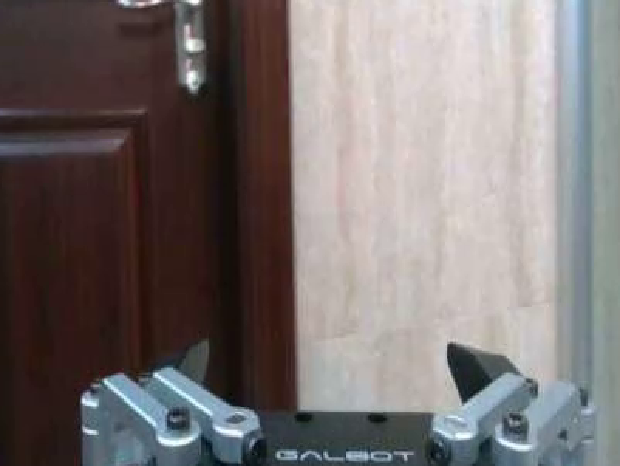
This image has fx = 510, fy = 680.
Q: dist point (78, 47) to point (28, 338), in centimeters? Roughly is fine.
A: 32 cm
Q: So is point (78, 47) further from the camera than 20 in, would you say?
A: yes
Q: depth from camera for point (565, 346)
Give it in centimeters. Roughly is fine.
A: 89 cm
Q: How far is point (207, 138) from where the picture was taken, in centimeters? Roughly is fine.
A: 77 cm
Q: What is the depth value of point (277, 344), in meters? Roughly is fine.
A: 0.71 m
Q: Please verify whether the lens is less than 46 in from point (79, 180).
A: yes
